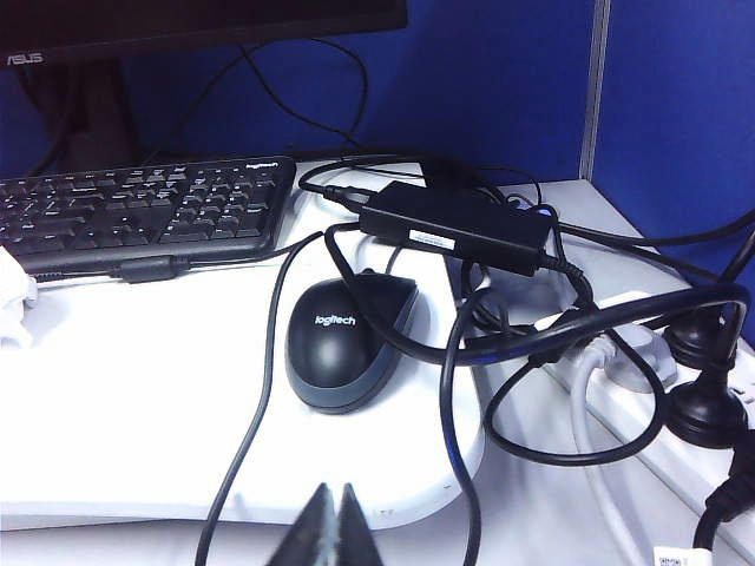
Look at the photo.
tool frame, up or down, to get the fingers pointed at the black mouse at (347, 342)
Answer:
down
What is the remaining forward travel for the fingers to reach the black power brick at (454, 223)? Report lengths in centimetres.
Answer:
27.0
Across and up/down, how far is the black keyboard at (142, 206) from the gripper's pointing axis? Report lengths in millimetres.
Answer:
192 to the left and 93 down
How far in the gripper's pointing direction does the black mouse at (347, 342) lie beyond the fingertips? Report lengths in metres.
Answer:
0.131
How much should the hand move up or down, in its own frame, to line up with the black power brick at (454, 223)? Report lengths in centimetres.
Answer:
7.5 down
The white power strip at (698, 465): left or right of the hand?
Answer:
right
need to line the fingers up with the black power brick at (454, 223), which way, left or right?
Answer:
right
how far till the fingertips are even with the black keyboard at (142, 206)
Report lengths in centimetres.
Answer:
33.3
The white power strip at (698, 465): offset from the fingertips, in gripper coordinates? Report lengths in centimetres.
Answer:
14.9 to the right, 11.7 down and 10.5 forward
